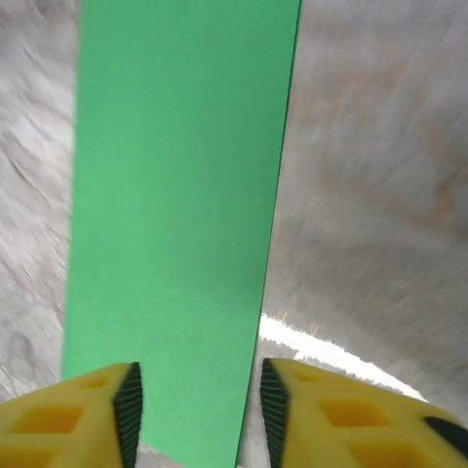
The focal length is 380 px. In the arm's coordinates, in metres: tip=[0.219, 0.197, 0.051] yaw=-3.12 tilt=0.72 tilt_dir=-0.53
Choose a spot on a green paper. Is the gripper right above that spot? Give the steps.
Green paper: at (181, 99)
Spot straight below the gripper: (272, 333)
Gap right in the picture ≈ -0.032 m
Gap up in the picture ≈ 0.080 m
Picture right, in the arm's axes = (cos(yaw), sin(yaw)) = (cos(-3.12), sin(-3.12)) = (-1.000, -0.022)
Picture up, in the arm's axes = (-sin(yaw), cos(yaw)) = (0.022, -1.000)
Move = gap right * picture right + gap up * picture up = -0.032 * (-1.000, -0.022) + 0.080 * (0.022, -1.000) = (0.034, -0.079) m
Target = tip + move = (0.219, 0.197) + (0.034, -0.079) = (0.253, 0.118) m
Distance to move = sqrt(0.034^2 + (-0.079)^2) = 0.086 m
Lined up (within 0.02 m)? 0.086 >= 0.02, so no
